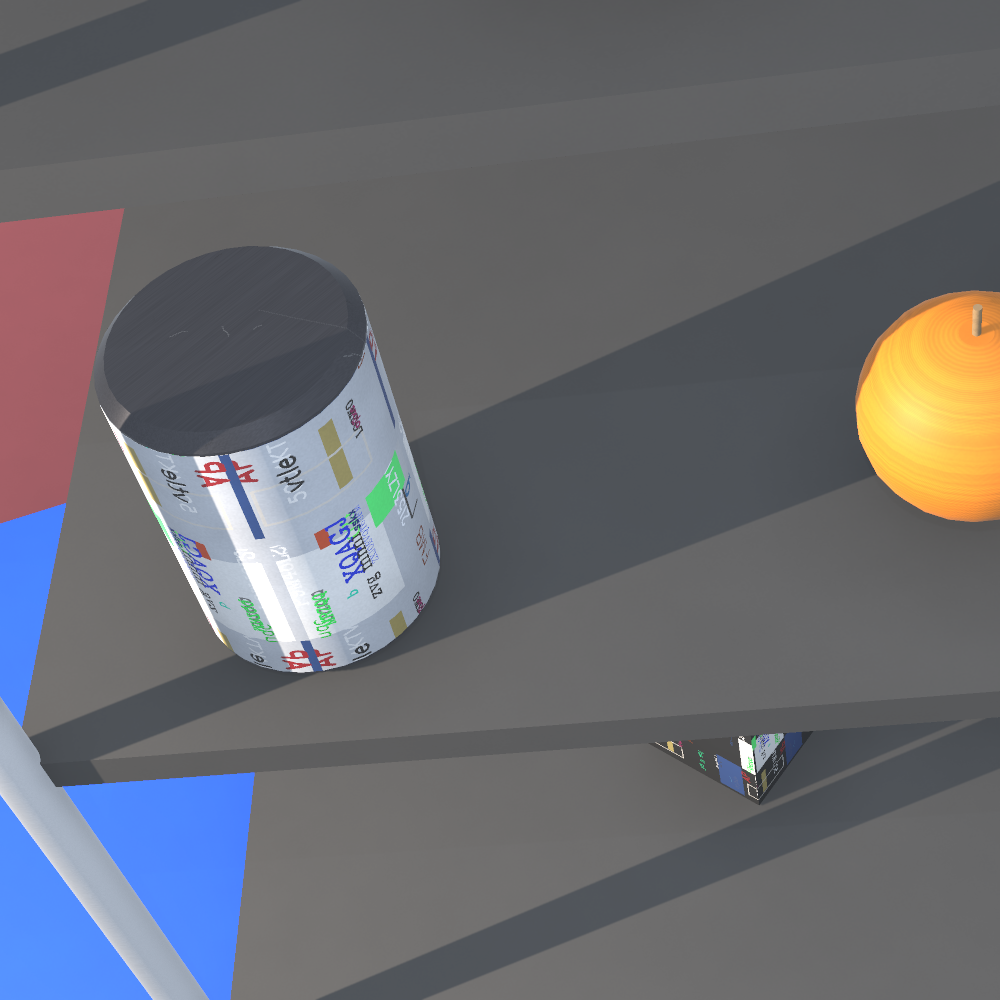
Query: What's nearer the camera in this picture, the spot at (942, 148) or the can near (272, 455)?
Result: can near (272, 455)
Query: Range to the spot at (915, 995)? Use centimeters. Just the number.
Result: 70.3
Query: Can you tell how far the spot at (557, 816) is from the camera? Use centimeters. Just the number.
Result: 77.4
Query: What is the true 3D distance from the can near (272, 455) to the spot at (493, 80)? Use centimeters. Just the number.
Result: 14.6
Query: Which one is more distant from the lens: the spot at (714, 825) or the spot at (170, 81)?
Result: spot at (714, 825)
